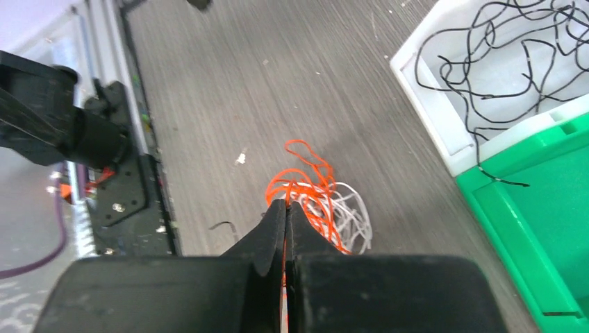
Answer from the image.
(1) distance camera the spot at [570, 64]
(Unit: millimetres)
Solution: around 256 millimetres
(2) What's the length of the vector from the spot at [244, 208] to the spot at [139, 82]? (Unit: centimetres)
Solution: around 25.9 centimetres
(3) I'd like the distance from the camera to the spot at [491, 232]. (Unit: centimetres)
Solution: around 21.7 centimetres
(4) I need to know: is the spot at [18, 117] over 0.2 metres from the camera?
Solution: yes
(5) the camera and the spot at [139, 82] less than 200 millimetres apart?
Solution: no
